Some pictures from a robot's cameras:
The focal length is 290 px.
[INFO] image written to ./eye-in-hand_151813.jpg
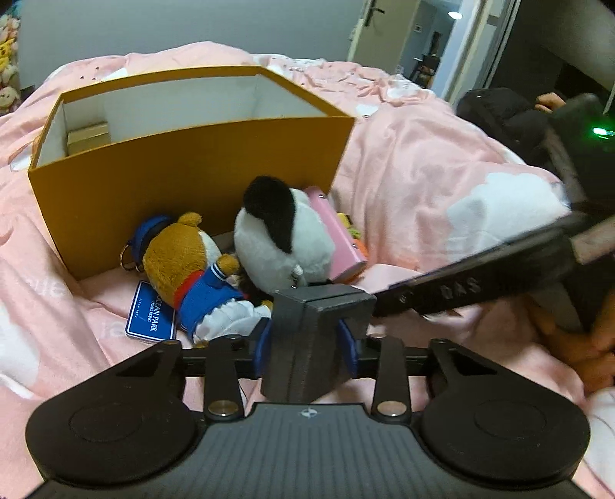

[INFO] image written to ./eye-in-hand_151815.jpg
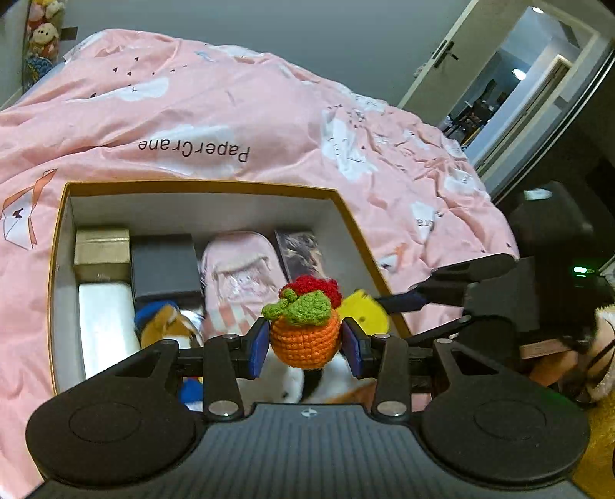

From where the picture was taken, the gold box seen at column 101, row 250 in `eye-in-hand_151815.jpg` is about 215mm away.
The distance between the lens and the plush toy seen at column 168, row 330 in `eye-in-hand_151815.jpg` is 204mm.
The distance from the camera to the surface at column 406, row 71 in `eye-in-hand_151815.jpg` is 1715mm.
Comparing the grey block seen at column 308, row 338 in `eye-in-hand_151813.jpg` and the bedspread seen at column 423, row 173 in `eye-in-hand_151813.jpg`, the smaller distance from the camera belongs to the grey block.
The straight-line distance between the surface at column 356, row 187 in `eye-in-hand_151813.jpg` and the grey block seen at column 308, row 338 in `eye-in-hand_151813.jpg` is 241mm.
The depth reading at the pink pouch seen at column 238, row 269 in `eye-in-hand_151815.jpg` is 297mm.
